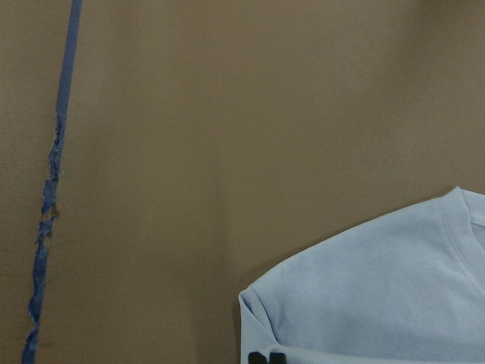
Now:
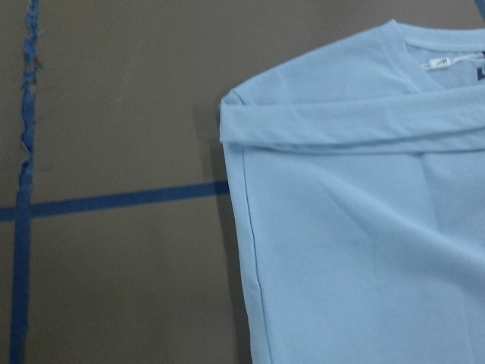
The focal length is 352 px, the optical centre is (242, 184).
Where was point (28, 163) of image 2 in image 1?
[33, 336]
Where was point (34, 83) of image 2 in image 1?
[49, 236]
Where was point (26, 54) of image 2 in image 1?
[44, 201]
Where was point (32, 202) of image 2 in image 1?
out of view
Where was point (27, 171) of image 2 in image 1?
[31, 346]
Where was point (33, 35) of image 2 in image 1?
[54, 176]
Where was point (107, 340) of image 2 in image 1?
out of view
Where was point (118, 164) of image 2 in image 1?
[124, 346]
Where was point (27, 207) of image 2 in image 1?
out of view
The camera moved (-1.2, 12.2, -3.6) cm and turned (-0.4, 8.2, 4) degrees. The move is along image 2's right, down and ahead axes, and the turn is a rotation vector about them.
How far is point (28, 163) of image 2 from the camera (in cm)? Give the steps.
In image 1: (33, 336)
Lens distortion: small
With the camera's turn undone = (33, 336) rotated by (0.4, -8.2, -4) degrees = (-28, 366)
Shift in y = 366 − 163 = 203 px
Pixels from centre = 366 − 184 = 182 px
Depth = (focal length × move down − pixels from centre × move ahead) / shift = (352 × 12.2 − 182 × (-3.6)) / 203 = (4294.4 − (-655.2)) / 203 = 4949.6 / 203 = 24.4 cm
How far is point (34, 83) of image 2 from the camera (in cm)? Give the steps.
In image 1: (49, 236)
Lens distortion: small
With the camera's turn undone = (49, 236) rotated by (0.4, -8.2, -4) degrees = (-18, 255)
Shift in y = 255 − 83 = 172 px
Pixels from centre = 255 − 184 = 71 px
Depth = (focal length × move down − pixels from centre × move ahead) / shift = (352 × 12.2 − 71 × (-3.6)) / 172 = (4294.4 − (-255.6)) / 172 = 4550 / 172 = 26.5 cm
